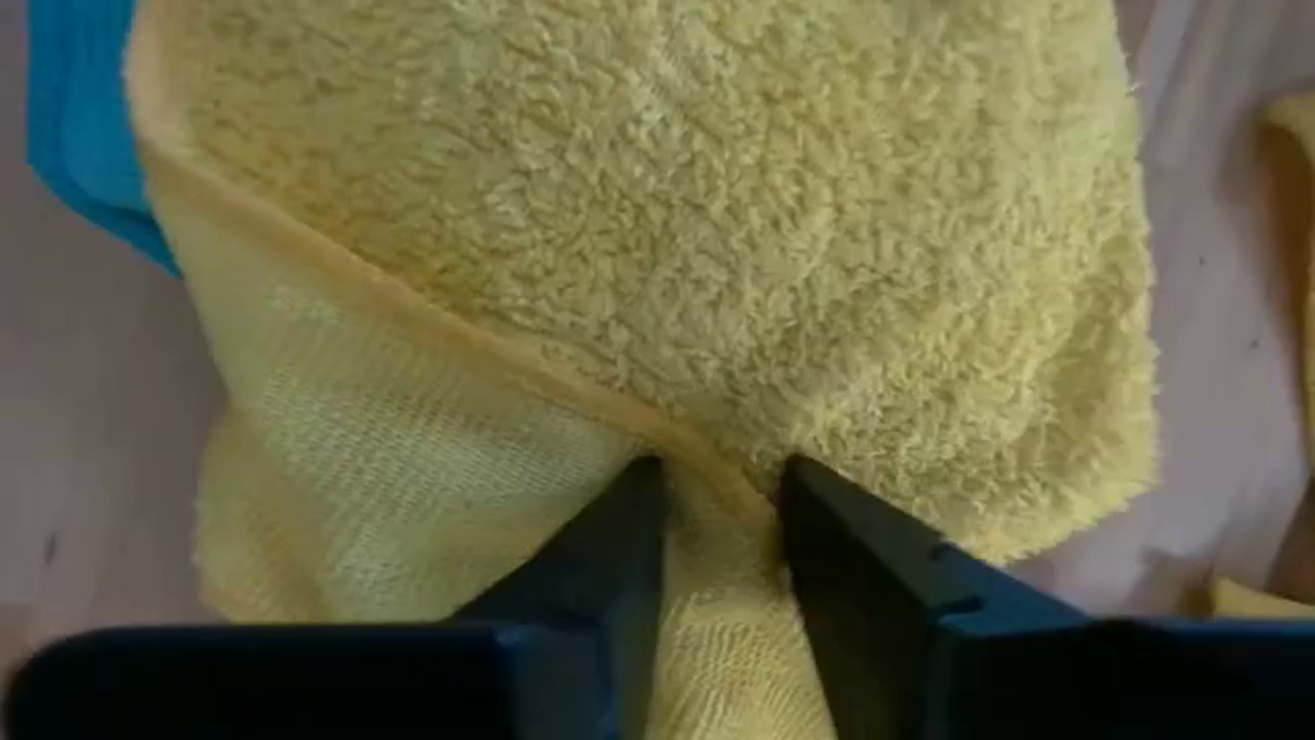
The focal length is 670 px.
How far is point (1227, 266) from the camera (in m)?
0.154
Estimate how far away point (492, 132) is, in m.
0.087
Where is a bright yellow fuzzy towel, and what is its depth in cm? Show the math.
Location: (582, 233)
Endpoints: (220, 368), (1151, 368)
Apparent size = 1151 - 220 = 931 px
Actual size ≈ 14.0 cm
Distance from the camera = focal length · actual size / apparent size = 670 · 14.0 / 931 = 10.1 cm
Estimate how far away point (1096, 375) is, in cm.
10.6
